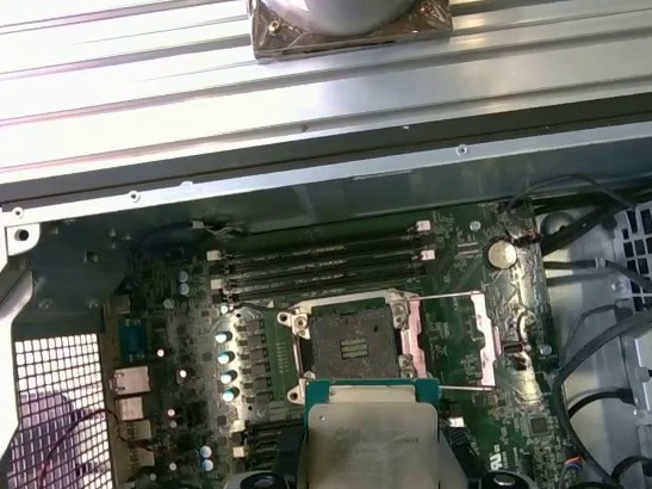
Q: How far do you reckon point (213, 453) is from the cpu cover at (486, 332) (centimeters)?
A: 21.1 cm
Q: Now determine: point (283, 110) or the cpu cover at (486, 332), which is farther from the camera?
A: point (283, 110)
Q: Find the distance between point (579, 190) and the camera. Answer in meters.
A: 0.341 m
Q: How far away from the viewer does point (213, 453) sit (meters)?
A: 0.328 m
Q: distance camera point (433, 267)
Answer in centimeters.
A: 33.6 cm
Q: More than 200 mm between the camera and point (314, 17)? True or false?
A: true
